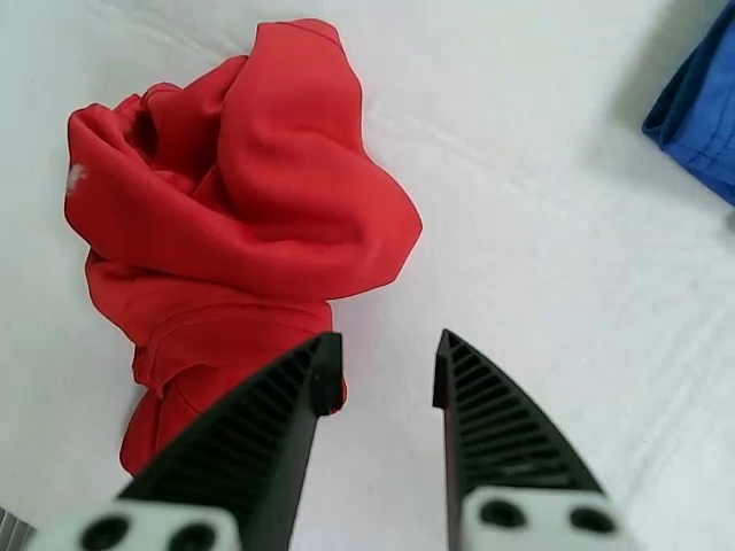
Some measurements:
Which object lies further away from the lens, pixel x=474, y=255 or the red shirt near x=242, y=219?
pixel x=474, y=255
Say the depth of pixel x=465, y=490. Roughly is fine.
0.08 meters
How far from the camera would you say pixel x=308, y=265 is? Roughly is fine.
0.20 meters
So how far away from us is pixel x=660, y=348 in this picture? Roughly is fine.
0.23 meters
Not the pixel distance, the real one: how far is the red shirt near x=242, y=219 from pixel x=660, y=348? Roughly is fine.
0.19 meters
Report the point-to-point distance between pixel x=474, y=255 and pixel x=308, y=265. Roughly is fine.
0.09 meters
